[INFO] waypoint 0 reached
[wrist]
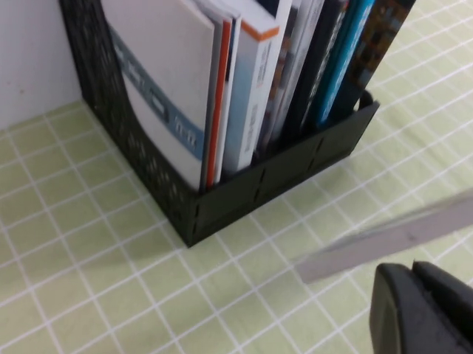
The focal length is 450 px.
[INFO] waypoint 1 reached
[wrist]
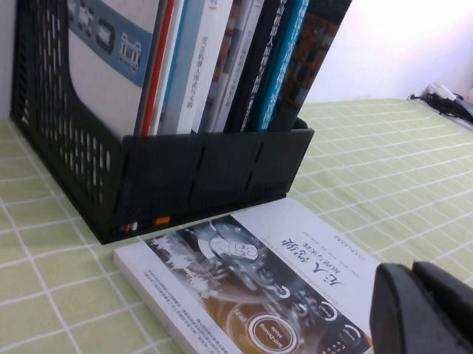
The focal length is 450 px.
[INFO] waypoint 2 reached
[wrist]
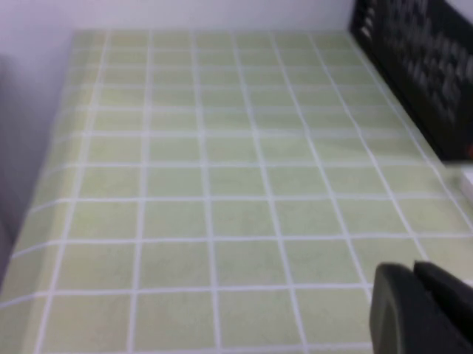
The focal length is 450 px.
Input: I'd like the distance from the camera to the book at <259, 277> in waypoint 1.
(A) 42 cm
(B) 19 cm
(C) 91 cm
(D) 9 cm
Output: (A)
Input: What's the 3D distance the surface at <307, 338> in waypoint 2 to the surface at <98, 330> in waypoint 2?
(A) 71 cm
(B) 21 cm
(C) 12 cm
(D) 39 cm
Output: (C)
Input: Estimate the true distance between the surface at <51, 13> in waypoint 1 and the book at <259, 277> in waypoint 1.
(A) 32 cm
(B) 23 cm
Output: (A)
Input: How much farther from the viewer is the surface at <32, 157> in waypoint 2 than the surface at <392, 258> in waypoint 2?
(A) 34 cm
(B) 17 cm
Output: (A)
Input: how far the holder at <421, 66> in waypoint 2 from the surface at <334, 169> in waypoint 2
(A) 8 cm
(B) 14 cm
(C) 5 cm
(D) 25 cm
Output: (B)
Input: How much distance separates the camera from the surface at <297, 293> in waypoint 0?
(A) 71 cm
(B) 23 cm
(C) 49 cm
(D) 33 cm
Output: (C)
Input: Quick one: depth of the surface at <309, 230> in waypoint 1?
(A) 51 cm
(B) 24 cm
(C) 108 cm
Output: (A)
